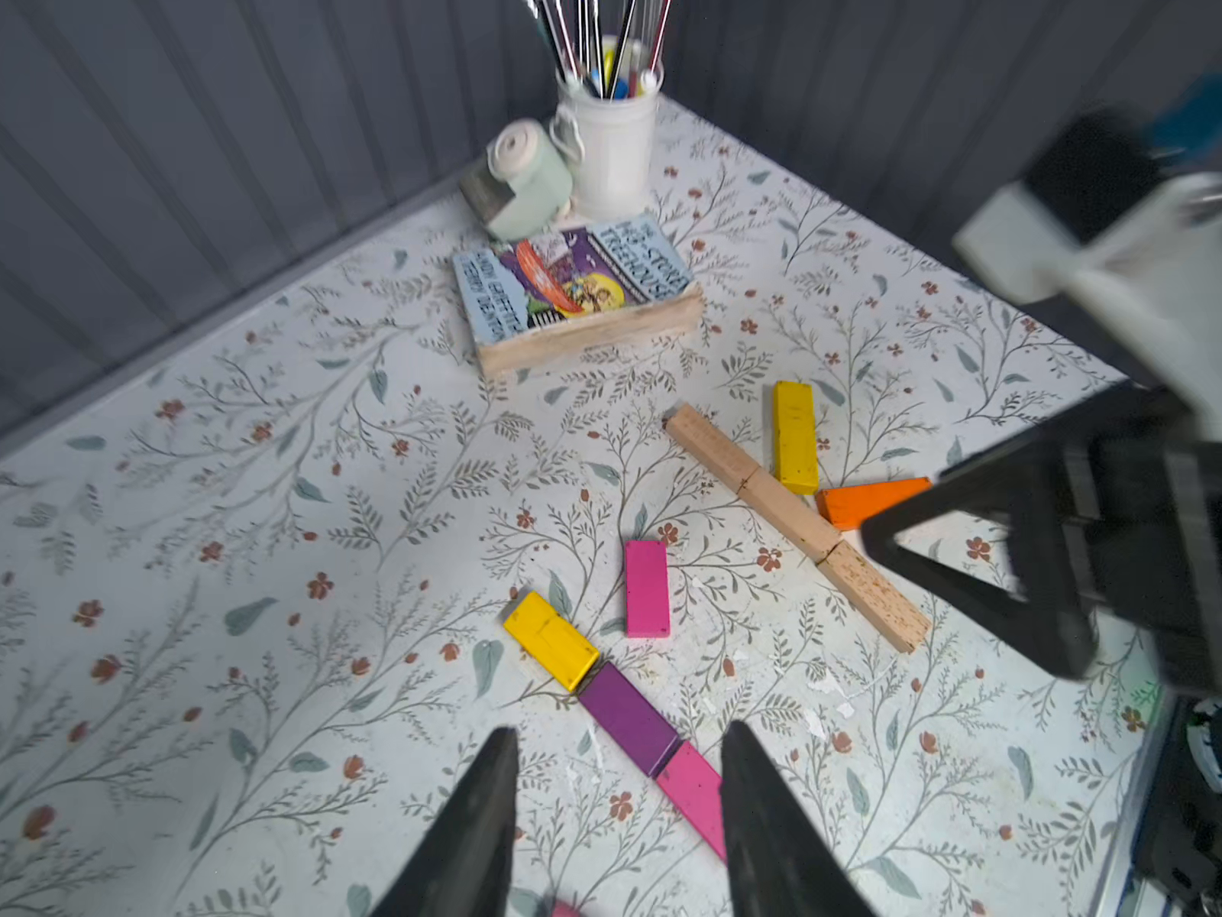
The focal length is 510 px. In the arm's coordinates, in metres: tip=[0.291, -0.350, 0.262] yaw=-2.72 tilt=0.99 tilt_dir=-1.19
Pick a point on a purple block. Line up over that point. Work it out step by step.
Purple block: at (628, 717)
Going straight down, the gripper lands at: (591, 764)
Offset right in the picture ≈ 0.022 m
Offset up in the picture ≈ 0.023 m
Picture right, in the arm's axes = (cos(yaw), sin(yaw)) = (cos(-2.72), sin(-2.72)) = (-0.912, -0.409)
Picture up, in the arm's axes = (-sin(yaw), cos(yaw)) = (0.409, -0.912)
Move = offset right × picture right + offset up × picture up = 0.022 × (-0.912, -0.409) + 0.023 × (0.409, -0.912) = (-0.011, -0.030) m
Target = tip + move = (0.291, -0.350) + (-0.011, -0.030) = (0.280, -0.380) m
Distance to move = √((-0.011)² + (-0.030)²) = 0.032 m
Already lined up (within 0.02 m)? 0.032 ≥ 0.02, so no
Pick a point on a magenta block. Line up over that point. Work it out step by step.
Magenta block: at (649, 613)
Going straight down, the gripper lands at: (591, 764)
Offset right in the picture ≈ 0.037 m
Offset up in the picture ≈ 0.082 m
Picture right, in the arm's axes = (cos(yaw), sin(yaw)) = (cos(-2.72), sin(-2.72)) = (-0.912, -0.409)
Picture up, in the arm's axes = (-sin(yaw), cos(yaw)) = (0.409, -0.912)
Move = offset right × picture right + offset up × picture up = 0.037 × (-0.912, -0.409) + 0.082 × (0.409, -0.912) = (0.000, -0.090) m
Target = tip + move = (0.291, -0.350) + (0.000, -0.090) = (0.291, -0.440) m
Distance to move = √(0.000² + (-0.090)²) = 0.090 m
Already lined up (within 0.02 m)? 0.090 ≥ 0.02, so no
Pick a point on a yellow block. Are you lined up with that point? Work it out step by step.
Yellow block: at (552, 641)
Going straight down, the gripper lands at: (591, 764)
Offset right in the picture ≈ -0.026 m
Offset up in the picture ≈ 0.064 m
Picture right, in the arm's axes = (cos(yaw), sin(yaw)) = (cos(-2.72), sin(-2.72)) = (-0.912, -0.409)
Picture up, in the arm's axes = (-sin(yaw), cos(yaw)) = (0.409, -0.912)
Move = offset right × picture right + offset up × picture up = -0.026 × (-0.912, -0.409) + 0.064 × (0.409, -0.912) = (0.050, -0.048) m
Target = tip + move = (0.291, -0.350) + (0.050, -0.048) = (0.341, -0.398) m
Distance to move = √(0.050² + (-0.048)²) = 0.069 m
Lined up (within 0.02 m)? 0.069 ≥ 0.02, so no
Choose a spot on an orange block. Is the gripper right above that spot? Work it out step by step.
Orange block: at (848, 504)
Going straight down, the gripper lands at: (591, 764)
Offset right in the picture ≈ 0.189 m
Offset up in the picture ≈ 0.158 m
Picture right, in the arm's axes = (cos(yaw), sin(yaw)) = (cos(-2.72), sin(-2.72)) = (-0.912, -0.409)
Picture up, in the arm's axes = (-sin(yaw), cos(yaw)) = (0.409, -0.912)
Move = offset right × picture right + offset up × picture up = 0.189 × (-0.912, -0.409) + 0.158 × (0.409, -0.912) = (-0.108, -0.221) m
Target = tip + move = (0.291, -0.350) + (-0.108, -0.221) = (0.183, -0.571) m
Distance to move = √((-0.108)² + (-0.221)²) = 0.246 m
Lined up (within 0.02 m)? 0.246 ≥ 0.02, so no
